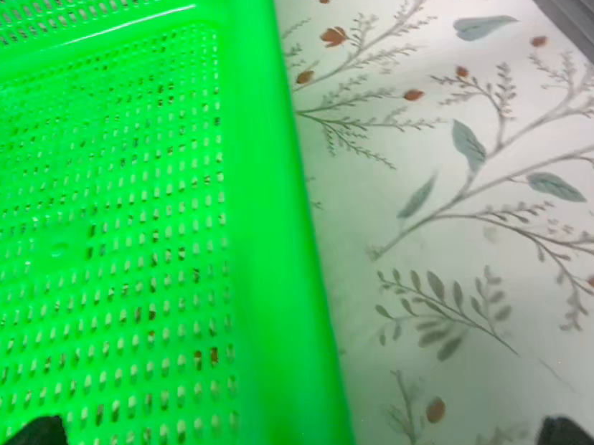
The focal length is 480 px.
Input: What's the z-distance of the point at 219,429 from the camera (centimetres)? Tell me briefly.
Output: It's 18.8 centimeters away.
Input: From the camera, how far is the point at 580,309 (centimetres)? Tell me briefly.
Output: About 17.8 centimeters from the camera.
Input: is the camera less than 30 centimeters away from the point at 581,340
Answer yes or no.
Output: yes
Input: Say the depth of the point at 113,109. [centimetres] Tell me briefly.
Output: Its depth is about 28.2 centimeters.
